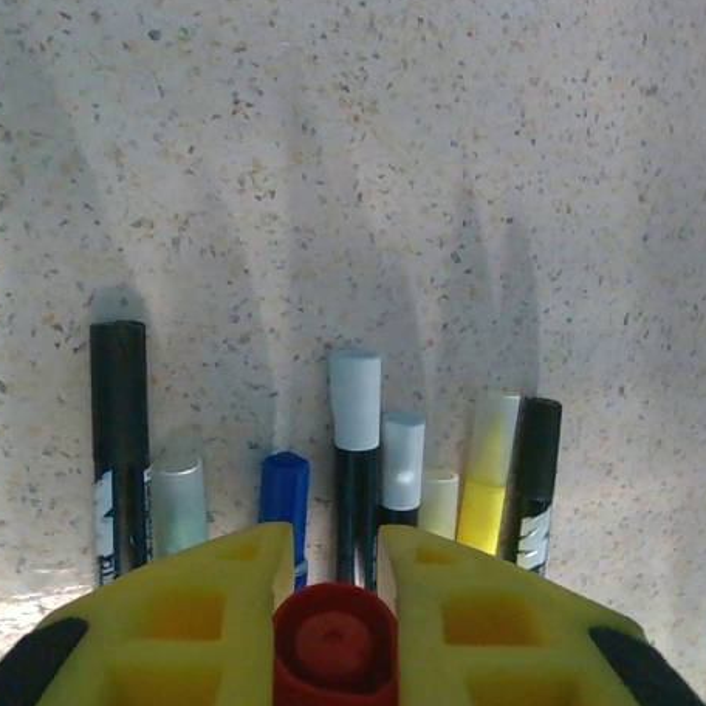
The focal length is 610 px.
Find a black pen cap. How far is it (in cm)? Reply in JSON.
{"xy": [538, 437], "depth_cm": 23.6}
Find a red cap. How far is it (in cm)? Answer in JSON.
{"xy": [335, 630], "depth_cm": 8.4}
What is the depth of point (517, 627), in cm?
6.8
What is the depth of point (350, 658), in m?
0.080
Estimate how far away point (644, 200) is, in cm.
25.8
